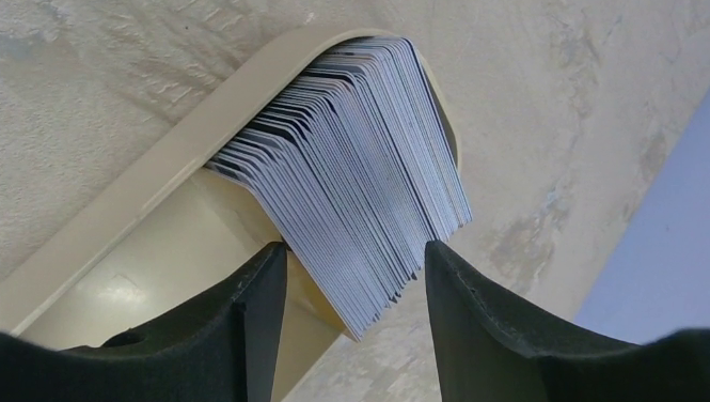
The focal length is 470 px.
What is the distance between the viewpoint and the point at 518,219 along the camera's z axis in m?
0.327

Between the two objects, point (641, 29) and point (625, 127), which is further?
point (625, 127)

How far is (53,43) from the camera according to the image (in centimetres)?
14.0

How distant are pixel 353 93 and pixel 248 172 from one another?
39 mm

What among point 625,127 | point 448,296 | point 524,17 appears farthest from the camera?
point 625,127

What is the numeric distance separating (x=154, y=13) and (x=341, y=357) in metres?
0.198

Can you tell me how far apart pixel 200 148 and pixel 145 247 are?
67 mm

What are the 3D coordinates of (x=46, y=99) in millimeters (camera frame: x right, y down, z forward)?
(-96, -31, 144)

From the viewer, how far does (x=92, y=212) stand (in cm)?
14.9

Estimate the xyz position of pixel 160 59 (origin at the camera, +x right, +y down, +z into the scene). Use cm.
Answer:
(-6.7, -4.8, 15.9)

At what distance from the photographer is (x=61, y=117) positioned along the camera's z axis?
148 millimetres

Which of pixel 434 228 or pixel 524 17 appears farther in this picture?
pixel 524 17

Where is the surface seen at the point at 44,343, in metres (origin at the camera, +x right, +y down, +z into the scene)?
(-0.112, 0.052, 0.167)

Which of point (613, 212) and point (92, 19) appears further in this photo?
point (613, 212)

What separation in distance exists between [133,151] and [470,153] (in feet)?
0.596

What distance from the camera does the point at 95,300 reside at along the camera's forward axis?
17.4 centimetres

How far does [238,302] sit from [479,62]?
206 mm

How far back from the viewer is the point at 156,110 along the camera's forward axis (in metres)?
0.164

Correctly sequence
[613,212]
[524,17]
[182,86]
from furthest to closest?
[613,212] > [524,17] > [182,86]

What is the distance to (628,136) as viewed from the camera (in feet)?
1.258

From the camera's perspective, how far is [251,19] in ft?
0.564

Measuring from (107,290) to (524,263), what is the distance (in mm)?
285

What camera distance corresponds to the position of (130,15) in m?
0.150
